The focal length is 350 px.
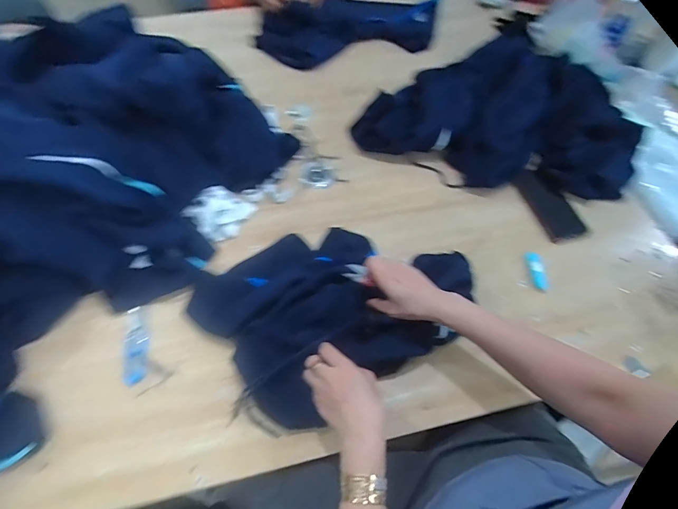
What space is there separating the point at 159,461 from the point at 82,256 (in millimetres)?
329

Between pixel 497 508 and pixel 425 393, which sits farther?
pixel 425 393

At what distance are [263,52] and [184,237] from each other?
0.590 metres

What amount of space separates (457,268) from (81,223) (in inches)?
23.20

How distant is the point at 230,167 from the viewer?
0.646 meters

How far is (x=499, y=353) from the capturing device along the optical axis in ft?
1.430

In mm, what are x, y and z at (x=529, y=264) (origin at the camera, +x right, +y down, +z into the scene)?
(326, 17, 600)

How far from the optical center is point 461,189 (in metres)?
0.689

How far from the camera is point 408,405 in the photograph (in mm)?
500

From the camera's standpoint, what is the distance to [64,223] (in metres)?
0.531

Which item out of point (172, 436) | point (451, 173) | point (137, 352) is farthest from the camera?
point (451, 173)

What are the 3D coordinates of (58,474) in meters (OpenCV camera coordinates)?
(-0.366, 0.287, 0.458)

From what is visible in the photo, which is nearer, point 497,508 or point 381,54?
point 497,508

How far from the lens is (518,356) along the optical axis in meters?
0.421

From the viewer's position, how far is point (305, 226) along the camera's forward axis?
66.6 centimetres

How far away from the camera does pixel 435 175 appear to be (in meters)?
0.715

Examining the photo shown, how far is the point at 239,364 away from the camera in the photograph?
1.621ft

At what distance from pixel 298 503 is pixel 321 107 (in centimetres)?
83.4

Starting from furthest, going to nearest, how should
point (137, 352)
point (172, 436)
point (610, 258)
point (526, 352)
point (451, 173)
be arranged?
point (451, 173) > point (610, 258) > point (137, 352) > point (172, 436) > point (526, 352)

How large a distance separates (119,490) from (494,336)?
1.699 feet

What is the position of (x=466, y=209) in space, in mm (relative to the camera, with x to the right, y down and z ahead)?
(242, -85, 666)

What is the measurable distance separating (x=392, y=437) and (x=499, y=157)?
0.549m

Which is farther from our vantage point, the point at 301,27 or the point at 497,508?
the point at 301,27
